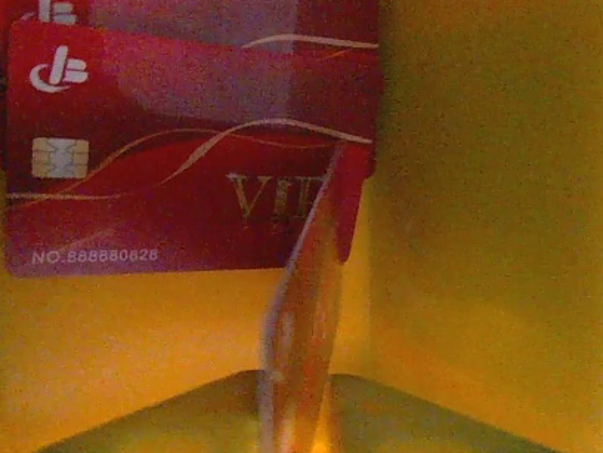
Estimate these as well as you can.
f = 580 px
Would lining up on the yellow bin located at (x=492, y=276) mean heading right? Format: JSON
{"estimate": true}
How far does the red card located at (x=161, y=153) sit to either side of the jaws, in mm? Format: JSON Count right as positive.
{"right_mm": -31}
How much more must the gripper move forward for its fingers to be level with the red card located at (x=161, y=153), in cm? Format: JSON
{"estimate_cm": 5}
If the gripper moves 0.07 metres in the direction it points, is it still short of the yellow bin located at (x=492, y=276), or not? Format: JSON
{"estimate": false}
